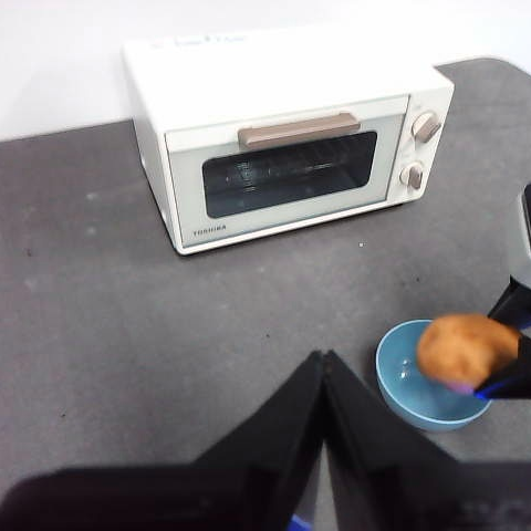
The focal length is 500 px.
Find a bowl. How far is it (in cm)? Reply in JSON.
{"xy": [416, 388], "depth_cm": 53.2}
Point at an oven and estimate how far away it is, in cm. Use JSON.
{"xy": [280, 133], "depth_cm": 52.5}
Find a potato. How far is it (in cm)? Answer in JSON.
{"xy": [466, 346], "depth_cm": 41.9}
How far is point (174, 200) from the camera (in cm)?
56.1
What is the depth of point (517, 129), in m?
0.95
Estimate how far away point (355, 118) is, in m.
0.56
